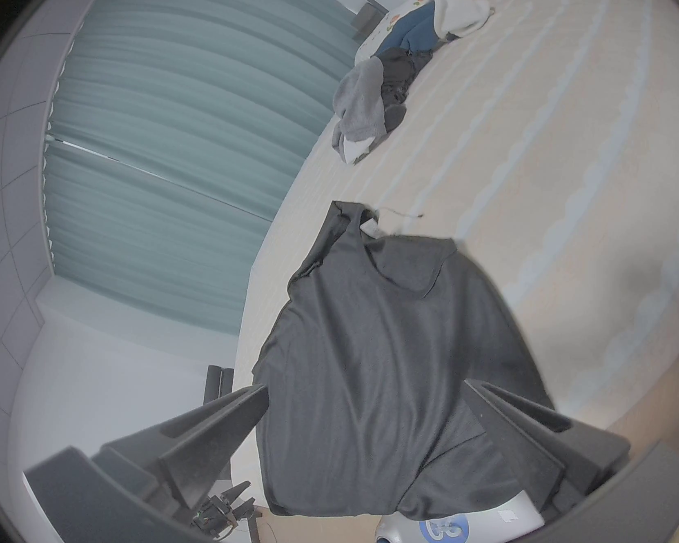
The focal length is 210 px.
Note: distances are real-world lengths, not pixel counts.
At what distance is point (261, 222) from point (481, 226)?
186.2 cm

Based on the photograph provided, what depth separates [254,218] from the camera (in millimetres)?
1757

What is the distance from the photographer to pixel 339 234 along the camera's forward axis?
0.380 meters

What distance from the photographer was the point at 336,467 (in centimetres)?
20.1

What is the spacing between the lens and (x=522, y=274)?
114 mm

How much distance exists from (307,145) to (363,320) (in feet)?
5.319

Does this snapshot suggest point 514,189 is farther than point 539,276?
Yes

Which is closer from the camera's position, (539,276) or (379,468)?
(539,276)

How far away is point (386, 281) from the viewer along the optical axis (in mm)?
232

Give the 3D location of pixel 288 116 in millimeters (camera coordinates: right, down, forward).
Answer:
(-385, -1114, 1322)

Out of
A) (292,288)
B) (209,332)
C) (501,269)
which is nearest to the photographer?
(501,269)

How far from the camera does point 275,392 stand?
415 mm

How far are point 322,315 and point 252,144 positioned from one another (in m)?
1.592

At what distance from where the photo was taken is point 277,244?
0.928 m

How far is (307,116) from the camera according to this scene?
135.4 cm

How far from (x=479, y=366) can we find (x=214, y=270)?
7.586ft

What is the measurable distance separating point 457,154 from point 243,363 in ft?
3.190

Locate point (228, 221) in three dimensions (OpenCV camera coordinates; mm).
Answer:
(-967, -430, 1717)

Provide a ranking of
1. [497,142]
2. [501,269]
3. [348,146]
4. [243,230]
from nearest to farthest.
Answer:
1. [501,269]
2. [497,142]
3. [348,146]
4. [243,230]

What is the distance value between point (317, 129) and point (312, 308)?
5.054ft

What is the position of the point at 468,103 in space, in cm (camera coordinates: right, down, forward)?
(16.3, -22.5, 20.5)

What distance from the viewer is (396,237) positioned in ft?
0.770

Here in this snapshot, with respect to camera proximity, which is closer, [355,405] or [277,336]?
[355,405]
